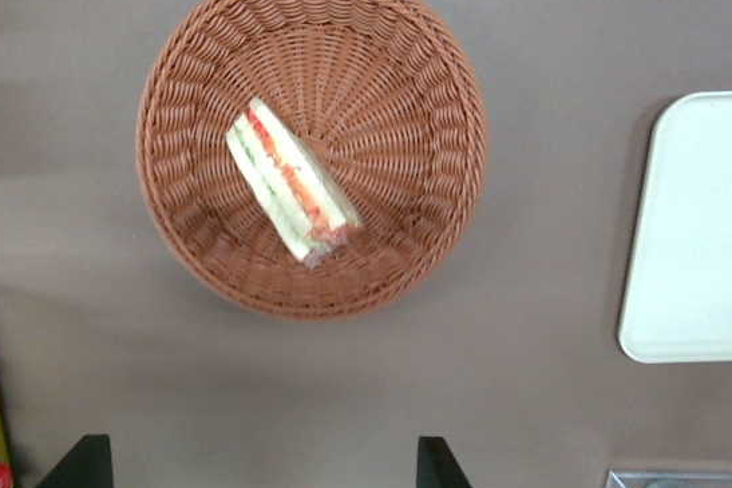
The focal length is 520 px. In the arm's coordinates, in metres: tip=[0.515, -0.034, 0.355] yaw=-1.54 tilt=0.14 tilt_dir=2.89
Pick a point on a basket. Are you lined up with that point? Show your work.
Basket: pixel (411, 82)
Going straight down, the gripper lands at: (301, 254)
Gap right in the image ≈ 0.094 m
Gap up in the image ≈ 0.125 m
Image right, in the arm's axes = (cos(yaw), sin(yaw)) = (cos(-1.54), sin(-1.54)) = (0.031, -1.000)
Image up, in the arm's axes = (-sin(yaw), cos(yaw)) = (1.000, 0.031)
Move = gap right · image right + gap up · image up = 0.094 · (0.031, -1.000) + 0.125 · (1.000, 0.031) = (0.128, -0.090) m
Goal = tip + move = (0.515, -0.034) + (0.128, -0.090) = (0.643, -0.124) m
Length of the move = √(0.128² + (-0.090)²) = 0.156 m
Lined up (within 0.02 m)? 0.156 ≥ 0.02, so no
